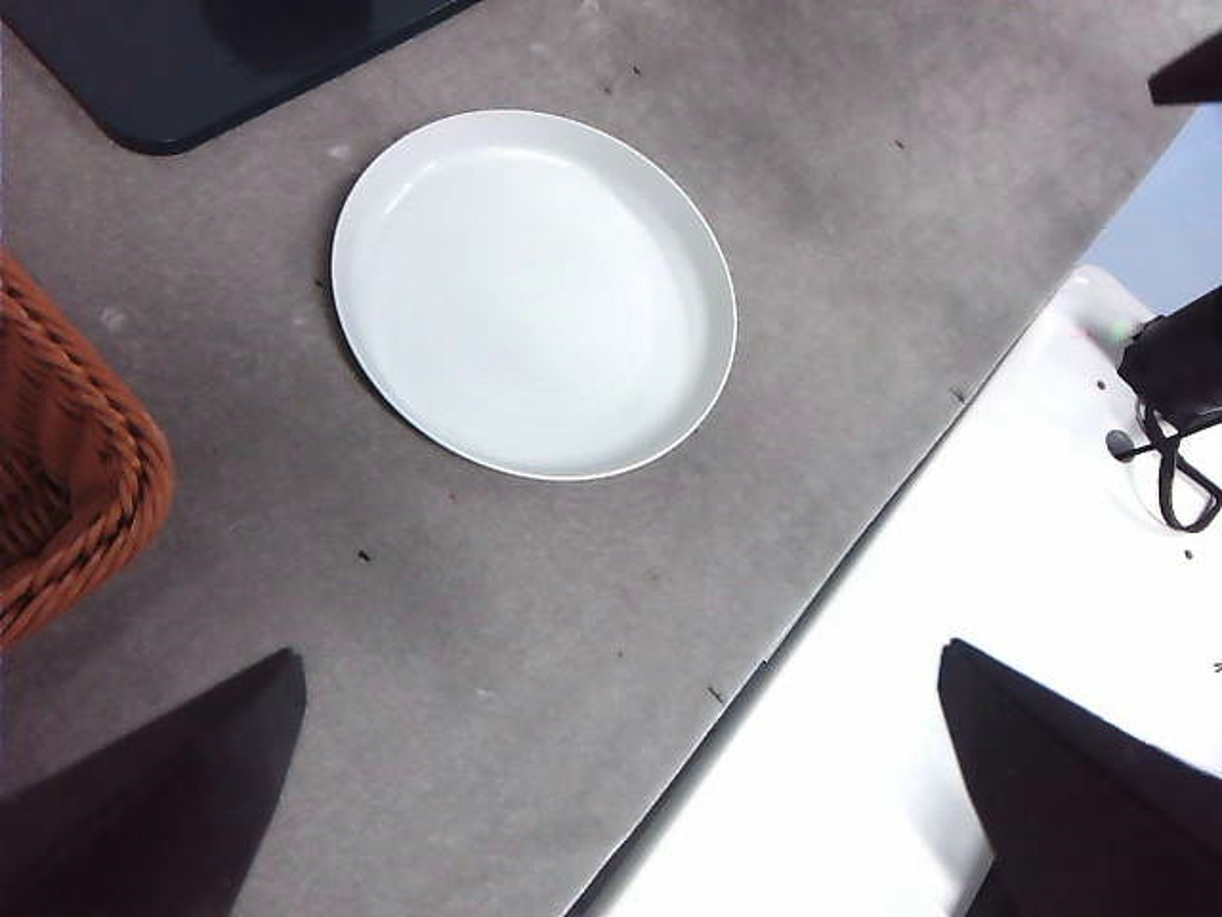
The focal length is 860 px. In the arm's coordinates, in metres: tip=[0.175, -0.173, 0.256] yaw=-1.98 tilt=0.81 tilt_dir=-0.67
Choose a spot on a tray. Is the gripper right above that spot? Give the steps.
Tray: pixel (172, 67)
Going straight down, the gripper lands at: (468, 784)
Error right in the image ~ -0.153 m
Error up in the image ~ 0.292 m
Image right, in the arm's axes = (cos(yaw), sin(yaw)) = (cos(-1.98), sin(-1.98)) = (-0.398, -0.917)
Image up, in the arm's axes = (-sin(yaw), cos(yaw)) = (0.917, -0.398)
Move = error right * image right + error up * image up = -0.153 * (-0.398, -0.917) + 0.292 * (0.917, -0.398) = (0.329, 0.024) m
Target = tip + move = (0.175, -0.173) + (0.329, 0.024) = (0.504, -0.149) m
Length of the move = sqrt(0.329**2 + 0.024**2) = 0.330 m
Lined up (within 0.02 m)? 0.330 >= 0.02, so no
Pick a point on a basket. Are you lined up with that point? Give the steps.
Basket: pixel (67, 470)
Going straight down, the gripper lands at: (468, 784)
Error right in the image ~ -0.148 m
Error up in the image ~ 0.098 m
Image right, in the arm's axes = (cos(yaw), sin(yaw)) = (cos(-1.98), sin(-1.98)) = (-0.398, -0.917)
Image up, in the arm's axes = (-sin(yaw), cos(yaw)) = (0.917, -0.398)
Move = error right * image right + error up * image up = -0.148 * (-0.398, -0.917) + 0.098 * (0.917, -0.398) = (0.149, 0.097) m
Target = tip + move = (0.175, -0.173) + (0.149, 0.097) = (0.324, -0.076) m
Length of the move = sqrt(0.149**2 + 0.097**2) = 0.178 m
Lined up (within 0.02 m)? 0.178 >= 0.02, so no
